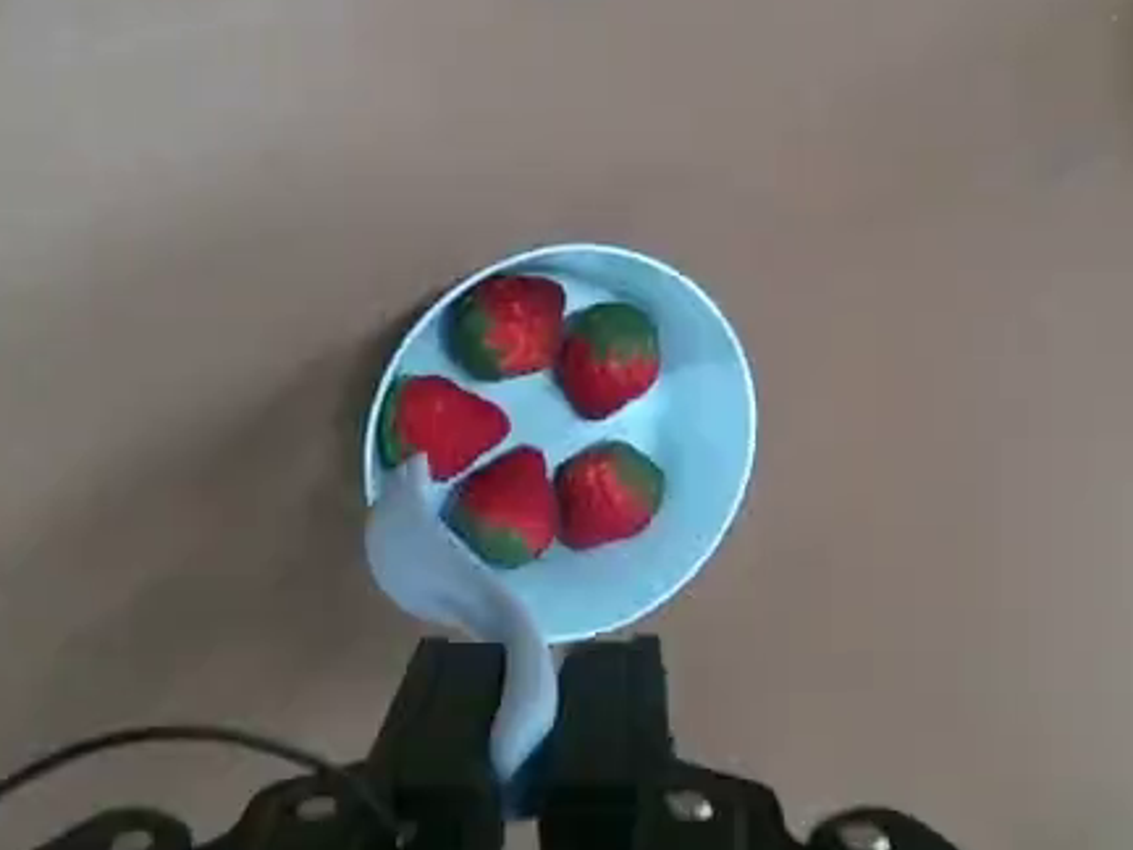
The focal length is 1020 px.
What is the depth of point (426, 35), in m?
0.301
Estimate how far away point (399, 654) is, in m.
0.335
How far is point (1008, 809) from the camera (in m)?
0.464
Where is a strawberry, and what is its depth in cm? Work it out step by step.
Position in the image: (609, 489)
Edge pixels: (559, 506), (664, 475)
Apparent span = sqrt((664 - 559)^2 + (506 - 475)^2) = 109 px
Actual span ≈ 3.5 cm
Depth = focal length * actual span / apparent span = 1020 * 3.5 / 109 = 32.8 cm
